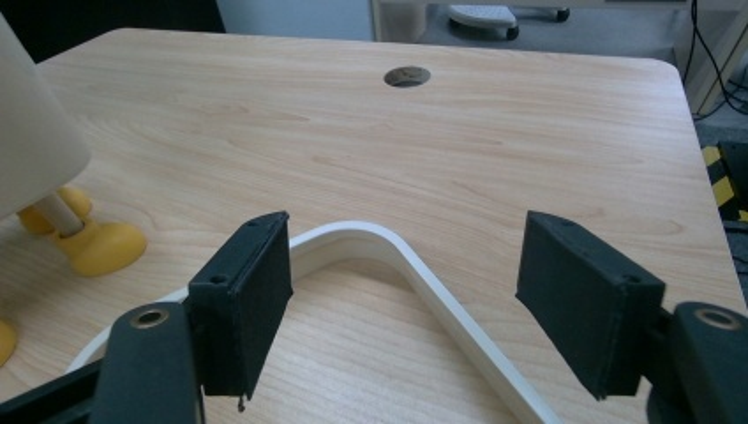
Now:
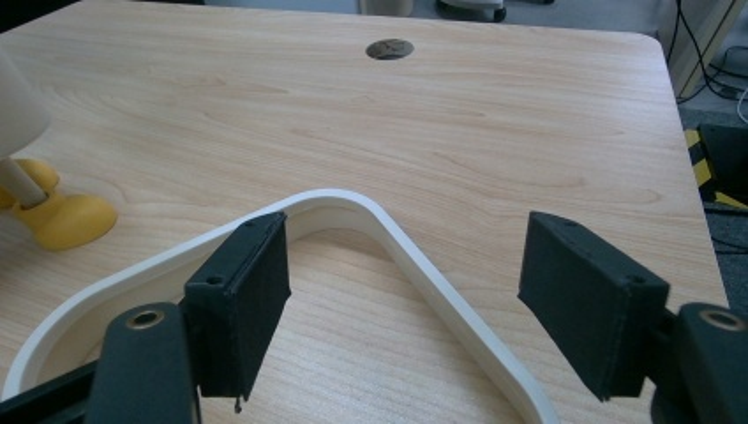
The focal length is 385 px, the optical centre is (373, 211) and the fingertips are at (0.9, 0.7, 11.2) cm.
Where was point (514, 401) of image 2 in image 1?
out of view
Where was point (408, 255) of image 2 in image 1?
[427, 284]
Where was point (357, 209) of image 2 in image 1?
[377, 238]
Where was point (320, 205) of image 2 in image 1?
[342, 235]
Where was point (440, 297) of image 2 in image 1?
[459, 328]
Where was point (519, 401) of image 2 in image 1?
out of view
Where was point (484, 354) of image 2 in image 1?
[504, 387]
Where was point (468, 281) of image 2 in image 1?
[488, 313]
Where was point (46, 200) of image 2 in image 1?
[83, 229]
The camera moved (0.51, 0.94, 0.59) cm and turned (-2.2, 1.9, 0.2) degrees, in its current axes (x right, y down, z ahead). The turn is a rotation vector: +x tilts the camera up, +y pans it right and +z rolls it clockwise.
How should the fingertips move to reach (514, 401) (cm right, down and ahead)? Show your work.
Match in image 1: out of view, so can't triangulate
Depth by eye: about 15.0 cm
Right of the camera = (x - centre x) * depth / focal length = (514 - 373) * 15.0 / 385 = 5.5 cm
Down from the camera = (y - centre y) * depth / focal length = (401 - 211) * 15.0 / 385 = 7.4 cm
Offset = (right, down, depth) - fingertips = (5.5, 7.4, 15.0) - (0.9, 0.7, 11.2) = (4.6, 6.7, 3.8) cm
Is that point where the fingertips would close? no
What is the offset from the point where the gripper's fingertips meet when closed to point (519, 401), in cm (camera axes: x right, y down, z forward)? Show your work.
Match in image 1: out of view, so can't triangulate
Depth by eye: about 14.5 cm
Right of the camera = (x - centre x) * depth / focal length = (519 - 373) * 14.5 / 385 = 5.5 cm
Down from the camera = (y - centre y) * depth / focal length = (401 - 211) * 14.5 / 385 = 7.2 cm
Offset = (right, down, depth) - fingertips = (5.5, 7.2, 14.5) - (0.9, 0.7, 11.2) = (4.6, 6.5, 3.3) cm
Is that point where the fingertips would close? no
